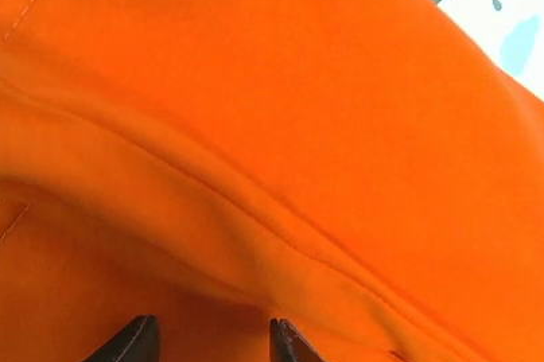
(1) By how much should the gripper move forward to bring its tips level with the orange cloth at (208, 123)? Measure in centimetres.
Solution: Approx. 3.6 cm.
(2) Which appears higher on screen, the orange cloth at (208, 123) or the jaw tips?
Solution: The orange cloth at (208, 123).
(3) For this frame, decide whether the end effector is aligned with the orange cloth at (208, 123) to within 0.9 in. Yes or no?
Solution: No.
